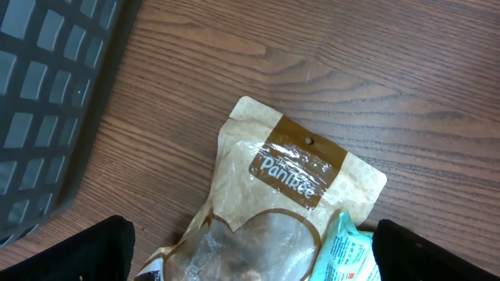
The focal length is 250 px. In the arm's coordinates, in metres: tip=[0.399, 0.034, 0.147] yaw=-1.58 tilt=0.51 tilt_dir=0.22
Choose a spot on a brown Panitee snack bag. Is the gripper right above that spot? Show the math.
Brown Panitee snack bag: pixel (289, 180)
Going straight down, the gripper lands at: (268, 185)
Offset right in the image: about 0.018 m
Offset up in the image: about 0.004 m
Image right, in the arm's axes = (cos(yaw), sin(yaw)) = (cos(-1.58), sin(-1.58)) = (-0.009, -1.000)
Image up, in the arm's axes = (-sin(yaw), cos(yaw)) = (1.000, -0.009)
Move = offset right * image right + offset up * image up = 0.018 * (-0.009, -1.000) + 0.004 * (1.000, -0.009) = (0.004, -0.018) m
Target = tip + move = (0.399, 0.034) + (0.004, -0.018) = (0.403, 0.016) m
Length of the move = sqrt(0.004^2 + (-0.018)^2) = 0.018 m
Lined up (within 0.02 m)? 0.018 < 0.02, so yes
